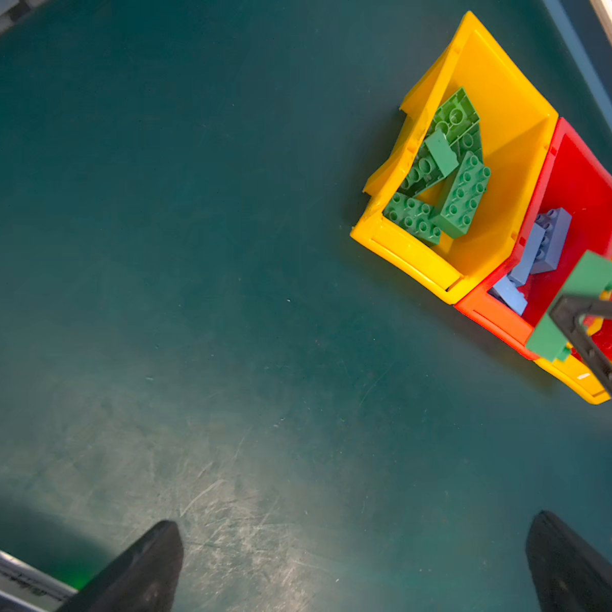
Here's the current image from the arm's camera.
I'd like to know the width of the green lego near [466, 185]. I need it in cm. 3.8
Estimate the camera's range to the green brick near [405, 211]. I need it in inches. 12.6
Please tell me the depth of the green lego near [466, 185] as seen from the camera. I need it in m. 0.315
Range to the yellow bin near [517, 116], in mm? 324
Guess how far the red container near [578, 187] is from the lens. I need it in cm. 36.8
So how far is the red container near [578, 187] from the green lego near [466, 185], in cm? 14.9
